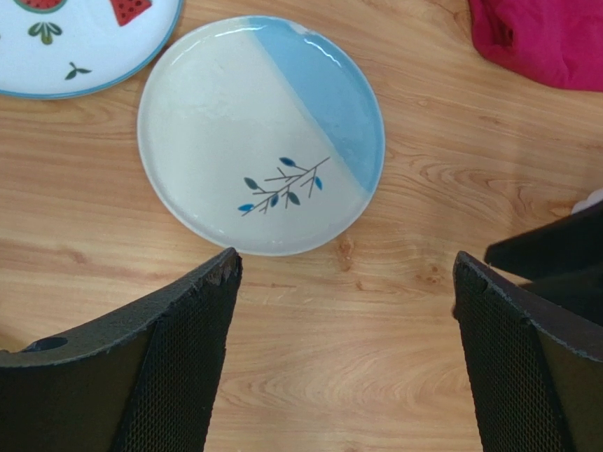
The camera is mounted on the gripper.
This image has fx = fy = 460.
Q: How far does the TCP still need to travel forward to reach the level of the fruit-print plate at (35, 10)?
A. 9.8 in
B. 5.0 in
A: A
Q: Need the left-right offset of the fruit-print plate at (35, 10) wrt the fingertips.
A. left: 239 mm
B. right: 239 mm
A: A
